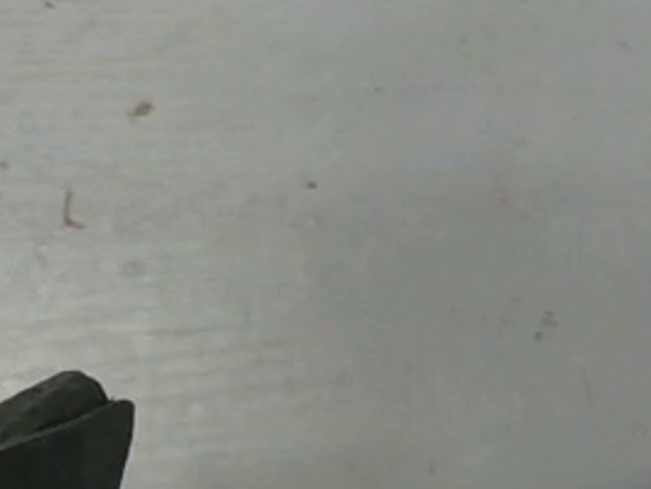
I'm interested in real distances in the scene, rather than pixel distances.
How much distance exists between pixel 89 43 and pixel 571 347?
0.13m

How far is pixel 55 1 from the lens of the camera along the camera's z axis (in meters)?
0.26

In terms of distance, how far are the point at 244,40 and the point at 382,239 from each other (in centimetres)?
5.8

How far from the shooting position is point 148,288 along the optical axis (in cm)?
24.6

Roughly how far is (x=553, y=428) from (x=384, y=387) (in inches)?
1.59

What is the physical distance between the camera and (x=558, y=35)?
263 mm

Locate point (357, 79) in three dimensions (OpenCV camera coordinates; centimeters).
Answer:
(0.8, -3.9, 25.9)

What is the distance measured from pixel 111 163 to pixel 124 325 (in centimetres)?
3.8

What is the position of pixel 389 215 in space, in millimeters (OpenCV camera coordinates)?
(16, -7, 251)

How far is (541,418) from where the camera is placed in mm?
242

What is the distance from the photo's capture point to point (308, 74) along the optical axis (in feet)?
0.85

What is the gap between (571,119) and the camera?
0.26 m

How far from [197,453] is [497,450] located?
0.07 meters

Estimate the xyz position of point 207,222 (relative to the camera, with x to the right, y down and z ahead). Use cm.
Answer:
(-2.6, -0.5, 25.0)

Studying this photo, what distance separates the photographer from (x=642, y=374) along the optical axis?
0.803 ft

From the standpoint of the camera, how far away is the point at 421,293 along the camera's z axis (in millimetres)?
247

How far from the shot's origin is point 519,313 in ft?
0.81

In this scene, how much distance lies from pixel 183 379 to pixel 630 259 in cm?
10.8
